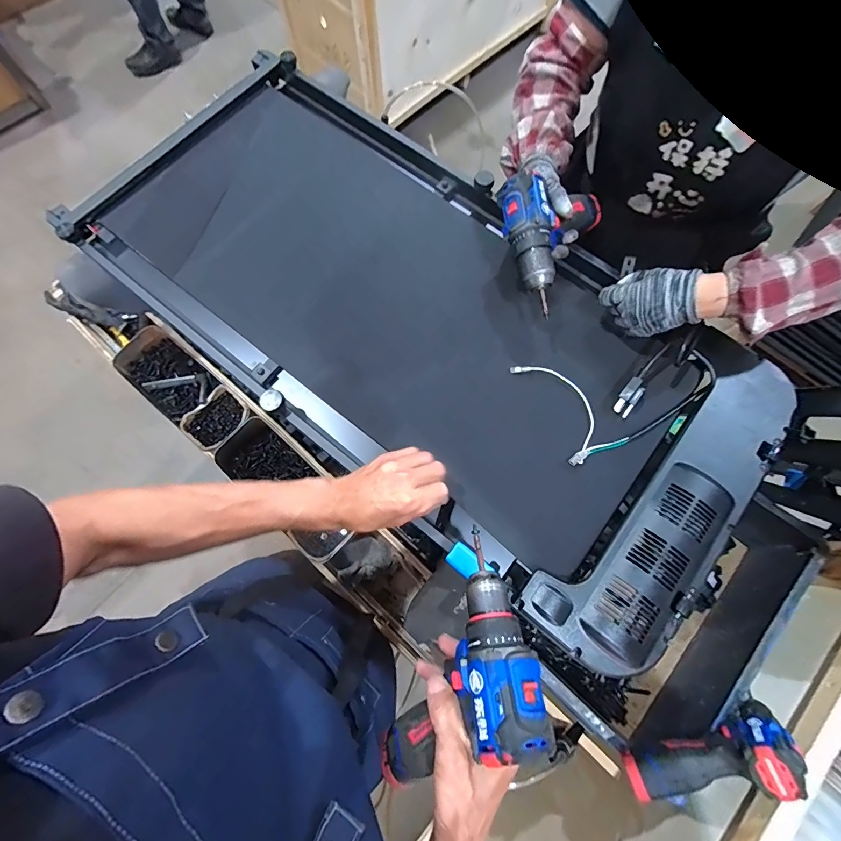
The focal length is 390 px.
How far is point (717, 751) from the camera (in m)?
0.490
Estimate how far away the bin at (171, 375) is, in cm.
85.9
